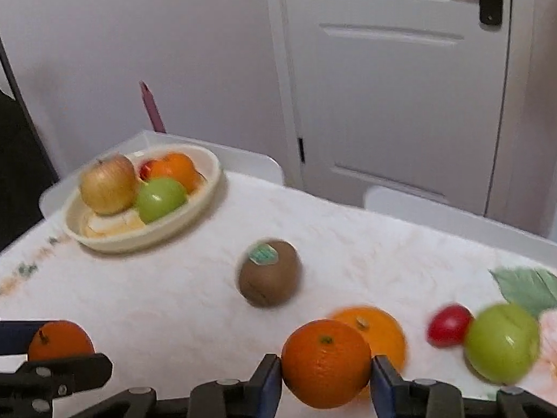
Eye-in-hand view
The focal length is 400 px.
Camera distance of the stickered kiwi, in mm?
approximately 305 mm
Camera distance of the white cloth, in mm?
approximately 325 mm
Camera distance of the onion-like yellow fruit, in mm?
approximately 401 mm
Camera distance of the cream bowl, in mm?
approximately 401 mm
Camera distance of the red cherry tomato, in mm?
approximately 269 mm
